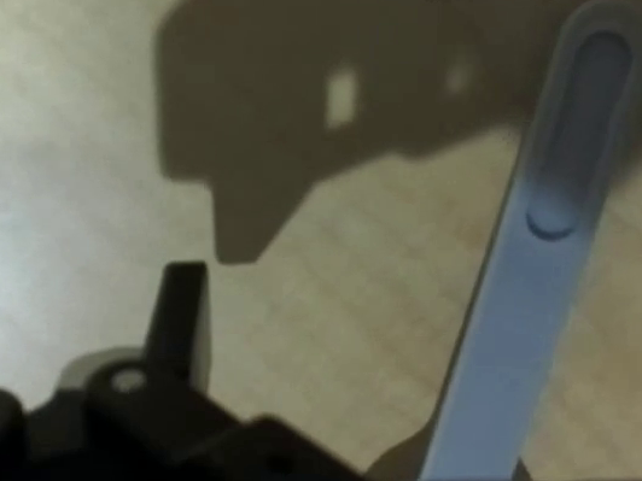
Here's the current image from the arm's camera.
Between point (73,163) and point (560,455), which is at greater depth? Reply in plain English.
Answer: From the camera's viewpoint, the farther of point (73,163) and point (560,455) is point (560,455).
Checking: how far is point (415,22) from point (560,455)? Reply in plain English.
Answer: distance from point (415,22) to point (560,455) is roughly 0.104 m
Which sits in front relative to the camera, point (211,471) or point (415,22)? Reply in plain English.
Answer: Comparing point (211,471) with point (415,22), the nearer to the camera is point (211,471).
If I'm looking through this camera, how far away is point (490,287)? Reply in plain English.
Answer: Seen from the camera, point (490,287) lies at a depth of 0.174 m.
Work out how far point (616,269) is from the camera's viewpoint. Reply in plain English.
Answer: The depth of point (616,269) is 0.187 m.
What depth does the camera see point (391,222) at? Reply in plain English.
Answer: The distance from the camera to point (391,222) is 0.177 m.
